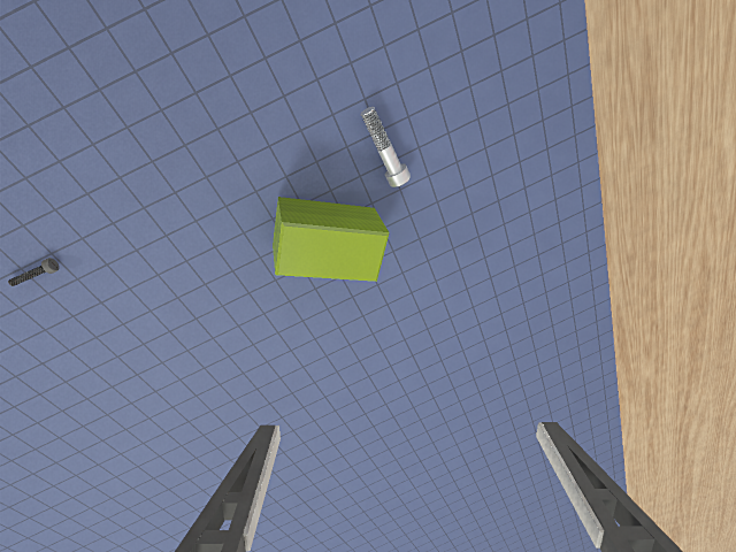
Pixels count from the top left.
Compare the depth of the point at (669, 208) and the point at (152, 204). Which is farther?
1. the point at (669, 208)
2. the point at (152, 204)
1
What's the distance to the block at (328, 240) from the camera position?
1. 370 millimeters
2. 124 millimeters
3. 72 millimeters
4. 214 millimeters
4
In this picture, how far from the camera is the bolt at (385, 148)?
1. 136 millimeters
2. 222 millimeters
2
